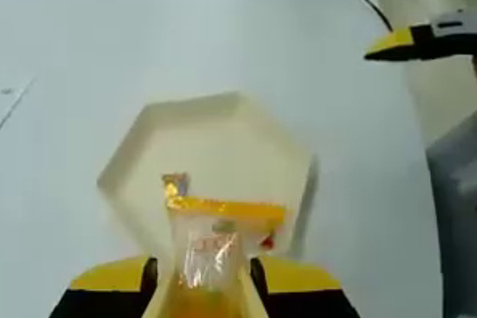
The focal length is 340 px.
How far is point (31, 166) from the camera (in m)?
0.383
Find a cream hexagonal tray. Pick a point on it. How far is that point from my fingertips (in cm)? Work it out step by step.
Where the fingertips would meet: pixel (192, 244), depth ≈ 12.4 cm
Cream hexagonal tray: pixel (235, 154), depth ≈ 37.8 cm
Ahead = object depth - fingertip depth = 37.8 - 12.4 = 25.4 cm
Right of the fingertips ≈ 4.2 cm
Down from the fingertips ≈ -0.4 cm
Distance = sqrt(ahead^2 + right^2 + down^2) = sqrt(25.4^2 + 4.2^2 + (-0.4)^2) = 25.7 cm
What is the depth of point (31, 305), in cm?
27.0
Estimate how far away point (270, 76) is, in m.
0.465
